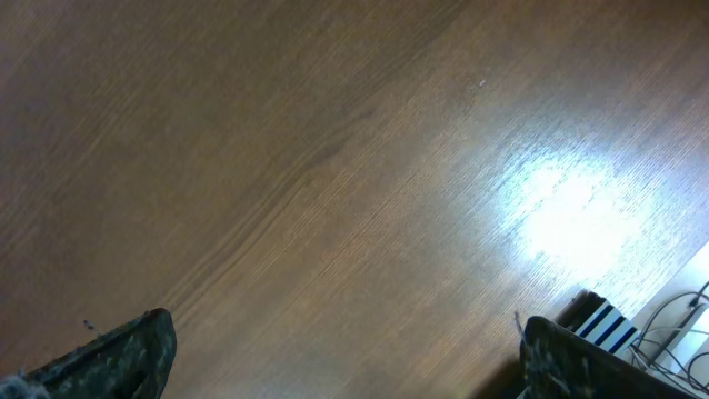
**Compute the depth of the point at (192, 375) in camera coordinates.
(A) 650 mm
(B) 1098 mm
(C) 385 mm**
(C)

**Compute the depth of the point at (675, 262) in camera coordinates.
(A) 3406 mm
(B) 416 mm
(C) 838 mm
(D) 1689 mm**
(B)

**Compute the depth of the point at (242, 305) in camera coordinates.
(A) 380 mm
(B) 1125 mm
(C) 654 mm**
(A)

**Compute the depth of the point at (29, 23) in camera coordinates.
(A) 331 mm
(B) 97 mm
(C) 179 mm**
(A)

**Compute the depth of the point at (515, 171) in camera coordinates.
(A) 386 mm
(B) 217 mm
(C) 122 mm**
(A)

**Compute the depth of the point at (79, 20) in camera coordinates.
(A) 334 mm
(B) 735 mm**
(A)

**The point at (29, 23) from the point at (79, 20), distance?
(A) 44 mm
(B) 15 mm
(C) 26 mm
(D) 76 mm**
(A)

